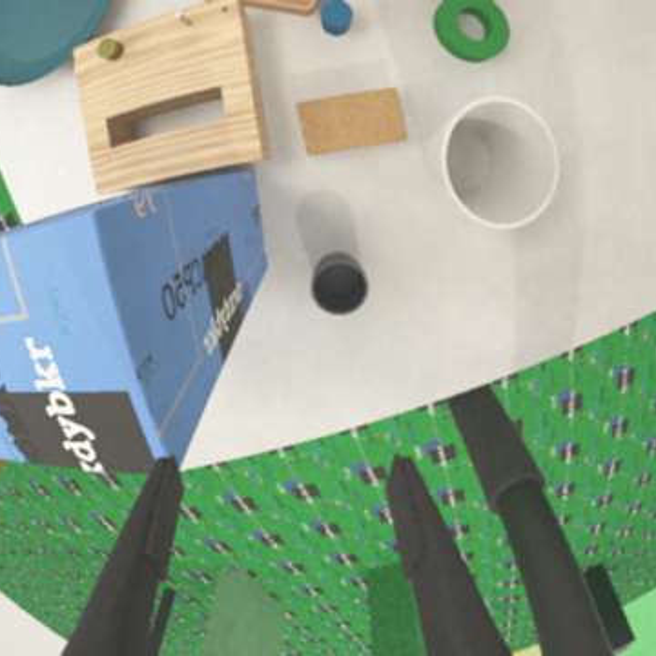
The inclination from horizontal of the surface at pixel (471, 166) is 0 degrees.
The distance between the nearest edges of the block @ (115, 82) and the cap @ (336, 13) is 6.0 cm.
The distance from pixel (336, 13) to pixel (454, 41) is 10.0 cm.
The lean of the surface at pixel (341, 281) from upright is 89 degrees.
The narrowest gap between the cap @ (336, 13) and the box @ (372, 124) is 5.7 cm.
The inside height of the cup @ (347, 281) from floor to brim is 3.8 cm.
